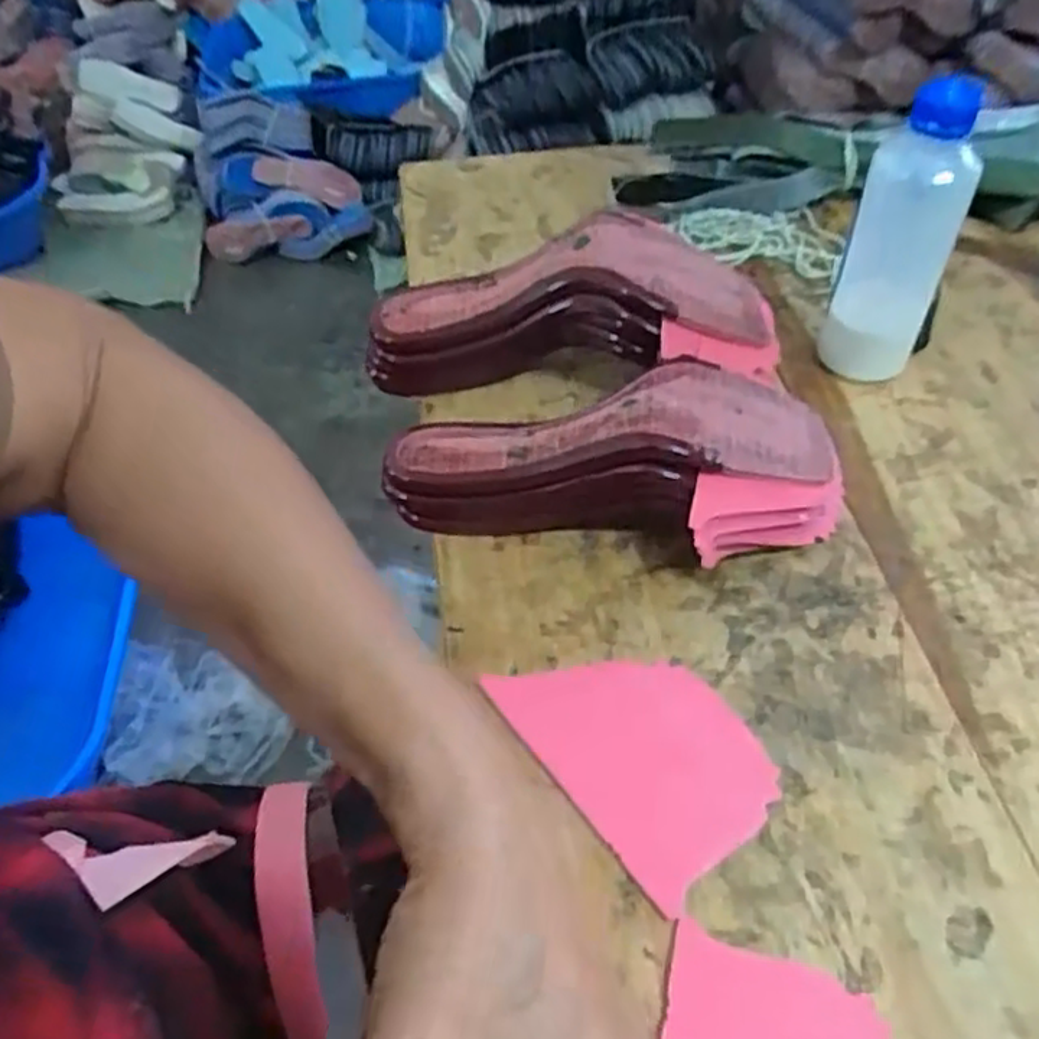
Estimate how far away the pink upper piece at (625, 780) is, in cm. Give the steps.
Opposite edges: (487, 675), (681, 917)
Physical size ≈ 14.4 cm
Size in pixels = √((681 - 487)² + (917 - 675)²) = 310 px
Focal length ≈ 870 px
Distance from the camera = focal length × physical size / size in pixels = 870 × 14.4 / 310 = 40.4 cm
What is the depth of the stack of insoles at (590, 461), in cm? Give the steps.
Opposite edges: (390, 446), (843, 502)
Physical size ≈ 24.7 cm
Size in pixels = √((843 - 390)² + (502 - 446)²) = 456 px
Distance from the camera = focal length × physical size / size in pixels = 870 × 24.7 / 456 = 47.1 cm
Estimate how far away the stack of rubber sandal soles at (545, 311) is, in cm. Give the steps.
Opposite edges: (369, 324), (763, 296)
Physical size ≈ 24.9 cm
Size in pixels = √((763 - 369)² + (324 - 296)²) = 395 px
Distance from the camera = focal length × physical size / size in pixels = 870 × 24.9 / 395 = 54.8 cm
